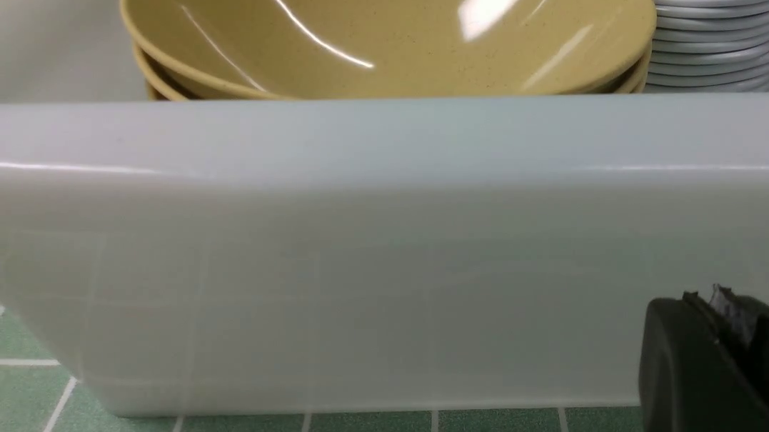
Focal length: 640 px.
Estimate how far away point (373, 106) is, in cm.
15.8
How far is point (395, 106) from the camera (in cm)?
15.8
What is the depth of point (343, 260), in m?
0.17
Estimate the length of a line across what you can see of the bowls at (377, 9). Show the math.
Real span ~ 22.1 cm
Opposite edges: (120, 9), (655, 9)
Span in the image = 655 - 120 = 535 px
